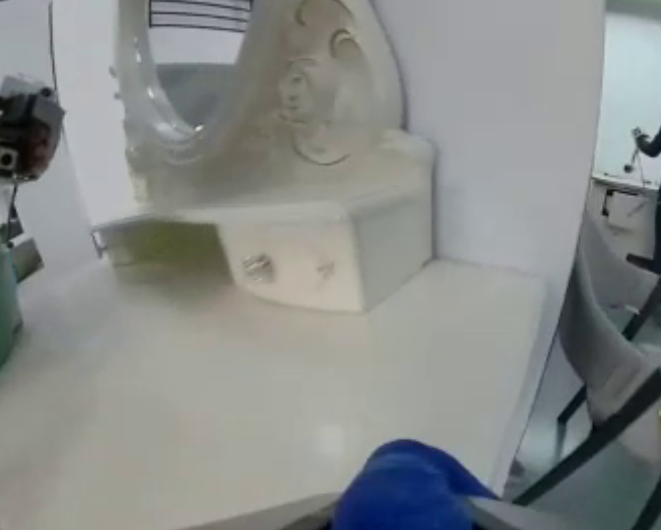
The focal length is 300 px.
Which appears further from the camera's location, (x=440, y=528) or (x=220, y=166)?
(x=220, y=166)

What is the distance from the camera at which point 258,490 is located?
120mm

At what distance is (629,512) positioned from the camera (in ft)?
1.340

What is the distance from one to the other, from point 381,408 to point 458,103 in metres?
0.282

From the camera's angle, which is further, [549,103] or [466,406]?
[549,103]

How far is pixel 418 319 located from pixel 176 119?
558 millimetres

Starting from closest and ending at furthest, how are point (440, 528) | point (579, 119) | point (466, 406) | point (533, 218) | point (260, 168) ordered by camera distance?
point (440, 528) < point (466, 406) < point (579, 119) < point (533, 218) < point (260, 168)

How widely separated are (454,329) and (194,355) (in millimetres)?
210

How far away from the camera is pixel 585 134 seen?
8.41 inches

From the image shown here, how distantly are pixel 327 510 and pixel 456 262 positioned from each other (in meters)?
0.294

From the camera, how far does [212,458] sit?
0.472 feet

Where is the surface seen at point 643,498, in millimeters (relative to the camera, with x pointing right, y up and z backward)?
(919, -653, -420)

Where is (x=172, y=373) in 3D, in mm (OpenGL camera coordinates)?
(-128, -79, -226)

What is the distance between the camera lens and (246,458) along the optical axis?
0.458 feet

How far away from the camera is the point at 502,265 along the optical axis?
294 mm

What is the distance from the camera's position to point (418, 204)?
0.929 feet

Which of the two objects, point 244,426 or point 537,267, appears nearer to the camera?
point 244,426

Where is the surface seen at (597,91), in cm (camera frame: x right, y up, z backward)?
(21.4, 16.8, -19.7)

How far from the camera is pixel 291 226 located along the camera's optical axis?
0.800 ft

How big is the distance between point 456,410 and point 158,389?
0.696 feet

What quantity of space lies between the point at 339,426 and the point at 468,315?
139mm

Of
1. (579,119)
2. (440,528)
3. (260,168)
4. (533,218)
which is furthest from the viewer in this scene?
(260,168)

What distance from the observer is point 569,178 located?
233mm
